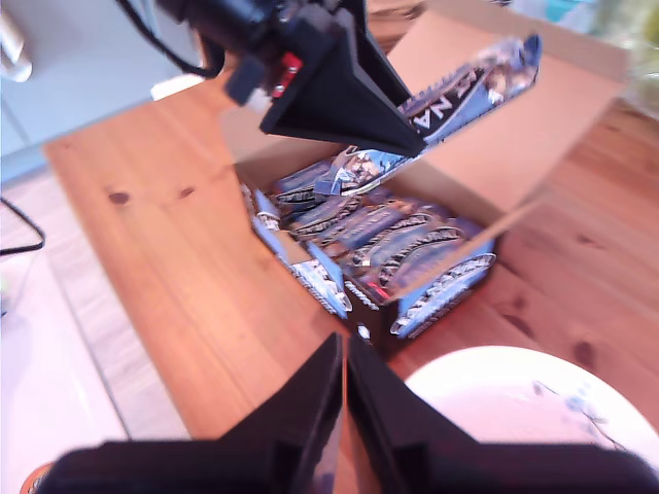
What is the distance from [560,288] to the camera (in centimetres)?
44.3

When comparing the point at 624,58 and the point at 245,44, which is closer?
the point at 245,44

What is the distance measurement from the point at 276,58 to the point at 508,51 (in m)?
0.12

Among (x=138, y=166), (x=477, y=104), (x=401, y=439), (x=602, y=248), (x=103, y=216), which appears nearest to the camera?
(x=401, y=439)

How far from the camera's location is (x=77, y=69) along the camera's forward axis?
1750mm

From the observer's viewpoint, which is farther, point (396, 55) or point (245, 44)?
point (396, 55)

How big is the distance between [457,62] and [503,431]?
0.34 meters

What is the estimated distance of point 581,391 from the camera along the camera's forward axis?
345 millimetres

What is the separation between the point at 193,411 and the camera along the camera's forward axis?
38.7 centimetres

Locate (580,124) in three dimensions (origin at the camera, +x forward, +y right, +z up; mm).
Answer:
(383, 199, 103)

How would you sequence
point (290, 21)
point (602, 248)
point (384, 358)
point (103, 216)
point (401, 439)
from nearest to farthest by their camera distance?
1. point (401, 439)
2. point (290, 21)
3. point (384, 358)
4. point (602, 248)
5. point (103, 216)

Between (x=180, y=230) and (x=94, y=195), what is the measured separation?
0.15 metres

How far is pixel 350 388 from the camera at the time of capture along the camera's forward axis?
0.11 metres

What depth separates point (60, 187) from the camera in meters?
0.61

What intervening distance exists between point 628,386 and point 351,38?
1.133 feet

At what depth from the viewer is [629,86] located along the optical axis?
59.6cm

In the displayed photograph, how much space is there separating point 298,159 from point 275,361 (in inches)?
8.85

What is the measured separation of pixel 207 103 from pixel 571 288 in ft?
1.89

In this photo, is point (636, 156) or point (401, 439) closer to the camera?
point (401, 439)

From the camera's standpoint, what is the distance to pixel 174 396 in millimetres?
397

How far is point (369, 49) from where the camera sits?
0.27m

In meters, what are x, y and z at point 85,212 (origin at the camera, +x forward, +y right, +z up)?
(0.570, -0.305, 0.045)

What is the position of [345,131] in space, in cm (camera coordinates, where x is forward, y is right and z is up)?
(24.5, 0.5, 6.2)
